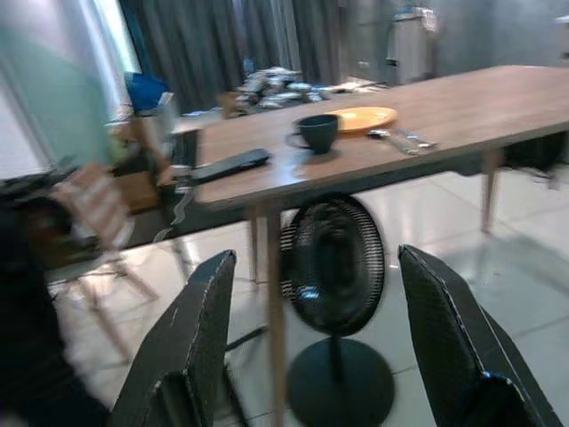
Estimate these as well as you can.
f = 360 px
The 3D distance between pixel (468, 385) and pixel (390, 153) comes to 0.580 m.
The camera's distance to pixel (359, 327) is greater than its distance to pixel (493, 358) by 0.663 m.
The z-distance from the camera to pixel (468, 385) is 0.069 m.
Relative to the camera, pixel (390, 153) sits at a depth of 0.617 m.
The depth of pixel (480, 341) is 0.070 m.
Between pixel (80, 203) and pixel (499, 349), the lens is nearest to pixel (499, 349).
